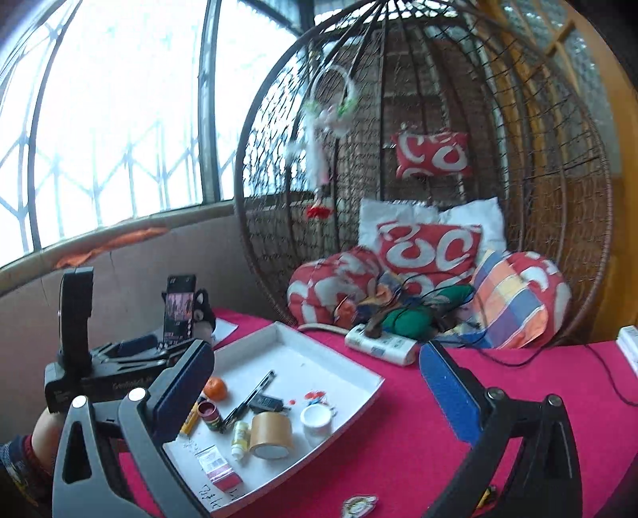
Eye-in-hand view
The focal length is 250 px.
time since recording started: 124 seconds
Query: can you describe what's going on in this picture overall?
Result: a white tray full of small items like a roll of tape, a pen and little bottles sits on a bright pink cloth. behind it is a round wicker swing chair with red and white cushions, next to a big window with metal bars. a hand on the left is holding a device with a phone mounted near it.
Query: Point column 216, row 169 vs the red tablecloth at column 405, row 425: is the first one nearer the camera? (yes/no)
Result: No
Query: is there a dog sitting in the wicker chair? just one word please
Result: no
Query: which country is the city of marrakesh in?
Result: morocco
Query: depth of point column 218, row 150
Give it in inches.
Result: 30.4
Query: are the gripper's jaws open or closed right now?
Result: they're open
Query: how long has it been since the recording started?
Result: it's been 124 seconds since the recording started.
